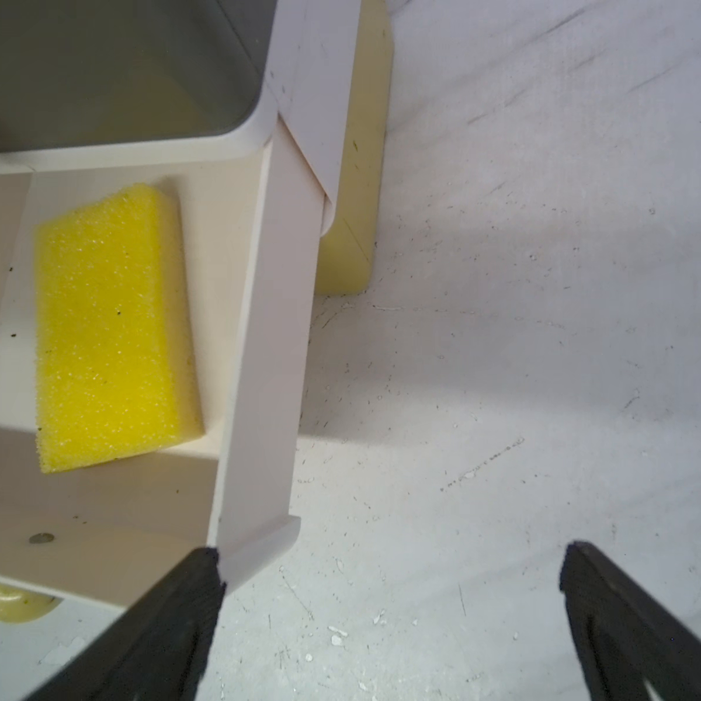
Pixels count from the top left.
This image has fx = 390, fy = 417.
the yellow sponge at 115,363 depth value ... 0.175 m.
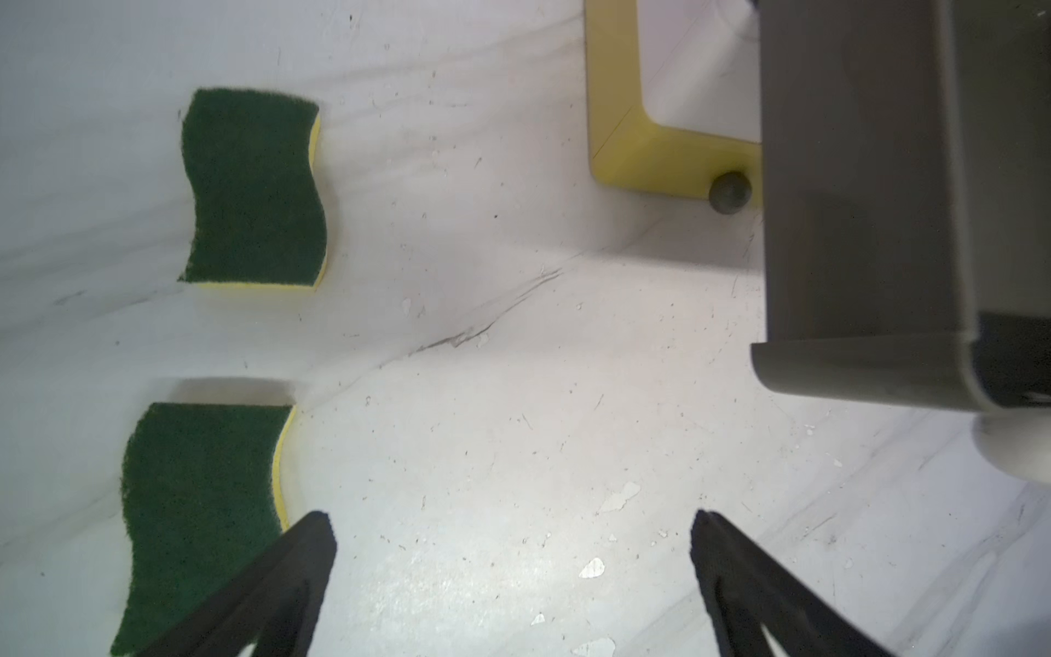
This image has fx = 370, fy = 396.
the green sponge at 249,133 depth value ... 0.219 m.
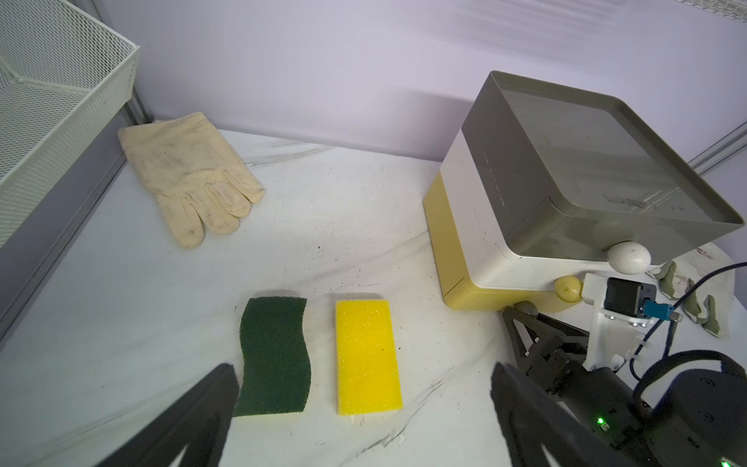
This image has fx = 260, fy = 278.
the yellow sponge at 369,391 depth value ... 0.281 m.
